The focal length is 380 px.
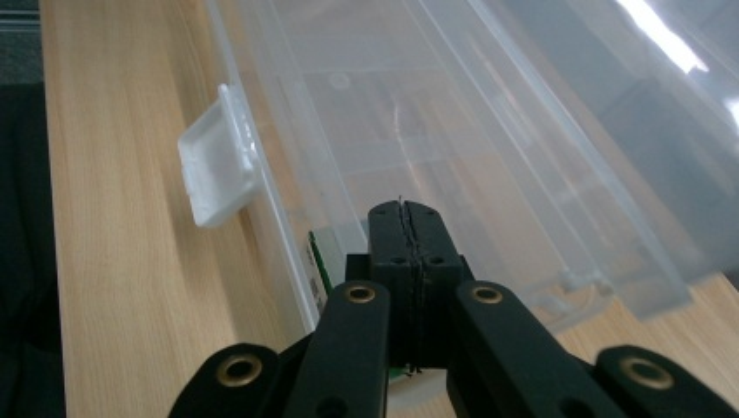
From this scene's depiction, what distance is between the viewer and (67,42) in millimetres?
322

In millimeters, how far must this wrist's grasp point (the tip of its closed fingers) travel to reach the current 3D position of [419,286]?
33

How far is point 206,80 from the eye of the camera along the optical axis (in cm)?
34.6

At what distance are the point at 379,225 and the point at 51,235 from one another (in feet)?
1.187

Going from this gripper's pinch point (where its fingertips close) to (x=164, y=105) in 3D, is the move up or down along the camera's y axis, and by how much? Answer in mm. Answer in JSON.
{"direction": "up", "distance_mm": 94}

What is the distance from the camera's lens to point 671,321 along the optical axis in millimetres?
363

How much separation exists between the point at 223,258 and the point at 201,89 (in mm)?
167

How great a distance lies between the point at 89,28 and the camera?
33.6 centimetres

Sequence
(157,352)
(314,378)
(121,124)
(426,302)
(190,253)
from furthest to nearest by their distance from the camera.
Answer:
(121,124)
(190,253)
(157,352)
(426,302)
(314,378)

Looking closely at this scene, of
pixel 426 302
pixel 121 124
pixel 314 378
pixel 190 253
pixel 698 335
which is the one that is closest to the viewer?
pixel 314 378

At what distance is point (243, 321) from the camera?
0.248 metres

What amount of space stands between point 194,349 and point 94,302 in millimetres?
66

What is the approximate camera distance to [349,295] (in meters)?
0.072

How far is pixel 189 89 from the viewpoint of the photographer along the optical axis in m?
0.334

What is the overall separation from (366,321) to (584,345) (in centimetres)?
32.9

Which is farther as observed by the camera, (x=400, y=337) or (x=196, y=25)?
(x=196, y=25)

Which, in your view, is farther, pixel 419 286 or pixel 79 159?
pixel 79 159

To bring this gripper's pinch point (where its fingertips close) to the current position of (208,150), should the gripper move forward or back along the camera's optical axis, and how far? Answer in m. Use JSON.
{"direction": "forward", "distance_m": 0.119}

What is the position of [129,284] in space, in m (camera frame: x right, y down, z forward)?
(-0.151, 0.048, 0.238)

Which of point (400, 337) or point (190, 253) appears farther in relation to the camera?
point (190, 253)

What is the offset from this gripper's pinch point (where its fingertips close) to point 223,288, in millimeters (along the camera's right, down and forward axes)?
(-106, 47, 142)

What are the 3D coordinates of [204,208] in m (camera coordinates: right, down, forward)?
(-0.094, 0.000, 0.218)

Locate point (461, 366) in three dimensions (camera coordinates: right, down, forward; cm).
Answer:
(1.8, 3.1, 7.3)

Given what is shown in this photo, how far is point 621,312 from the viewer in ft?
1.148

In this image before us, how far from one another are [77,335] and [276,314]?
11.2cm

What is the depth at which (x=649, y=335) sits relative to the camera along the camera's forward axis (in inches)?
13.63

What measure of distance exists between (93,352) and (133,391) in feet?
0.106
